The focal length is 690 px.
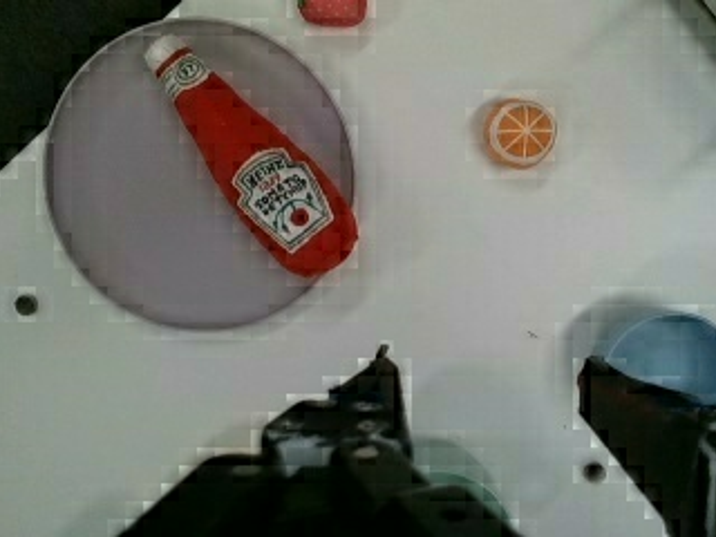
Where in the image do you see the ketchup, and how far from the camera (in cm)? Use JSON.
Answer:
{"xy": [256, 168], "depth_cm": 50.6}

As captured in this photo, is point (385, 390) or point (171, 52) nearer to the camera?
point (385, 390)

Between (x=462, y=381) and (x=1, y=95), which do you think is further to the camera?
(x=1, y=95)

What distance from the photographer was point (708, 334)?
55.7cm

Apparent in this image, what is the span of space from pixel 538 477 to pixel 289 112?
1.188 ft

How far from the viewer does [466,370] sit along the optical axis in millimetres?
576

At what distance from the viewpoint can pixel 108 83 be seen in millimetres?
535

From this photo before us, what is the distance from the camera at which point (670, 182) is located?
0.57 metres

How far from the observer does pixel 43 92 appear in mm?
1232

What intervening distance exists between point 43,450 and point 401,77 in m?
0.42

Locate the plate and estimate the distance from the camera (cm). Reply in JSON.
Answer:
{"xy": [115, 224], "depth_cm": 55.5}

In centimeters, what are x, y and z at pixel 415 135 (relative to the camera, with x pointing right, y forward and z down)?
(4.7, 56.7, -11.0)

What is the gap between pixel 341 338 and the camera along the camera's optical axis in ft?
1.90

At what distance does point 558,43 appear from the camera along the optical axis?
0.57 meters

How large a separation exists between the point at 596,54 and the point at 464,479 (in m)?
0.37

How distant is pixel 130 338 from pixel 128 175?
0.13 metres

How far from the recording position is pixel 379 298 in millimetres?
572

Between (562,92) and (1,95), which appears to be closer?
(562,92)

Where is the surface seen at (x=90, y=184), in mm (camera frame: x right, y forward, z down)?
(-212, 548, -67)
